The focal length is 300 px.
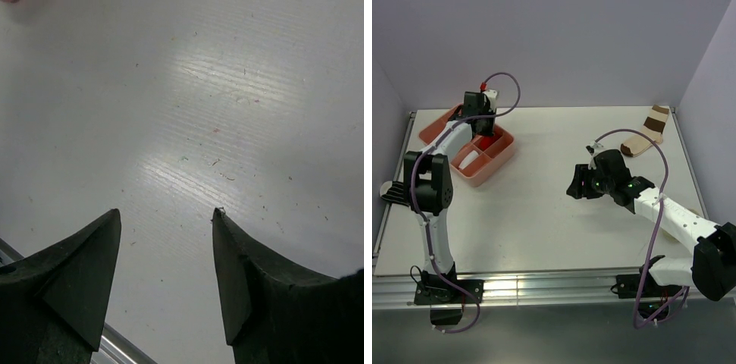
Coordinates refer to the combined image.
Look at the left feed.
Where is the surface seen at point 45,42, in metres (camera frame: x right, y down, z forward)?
(-0.159, -0.163, 0.339)

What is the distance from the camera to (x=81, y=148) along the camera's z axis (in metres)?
0.330

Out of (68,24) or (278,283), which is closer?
(278,283)

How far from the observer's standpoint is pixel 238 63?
244 mm

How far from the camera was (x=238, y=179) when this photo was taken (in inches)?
10.01

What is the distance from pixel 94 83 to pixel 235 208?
0.196 m

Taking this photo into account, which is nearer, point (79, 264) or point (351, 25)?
point (79, 264)

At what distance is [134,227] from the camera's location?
0.309 metres

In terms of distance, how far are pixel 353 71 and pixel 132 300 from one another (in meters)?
0.291

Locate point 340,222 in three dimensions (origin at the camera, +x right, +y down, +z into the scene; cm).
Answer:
(11.8, 3.0, 22.3)

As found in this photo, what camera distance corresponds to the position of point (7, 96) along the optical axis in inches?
14.94

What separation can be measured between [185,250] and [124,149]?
0.118m

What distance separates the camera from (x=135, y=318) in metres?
0.321

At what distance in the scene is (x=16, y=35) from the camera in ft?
1.180

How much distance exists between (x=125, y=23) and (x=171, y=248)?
0.225 m

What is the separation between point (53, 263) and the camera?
0.266 feet

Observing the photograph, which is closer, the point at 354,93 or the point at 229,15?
the point at 354,93
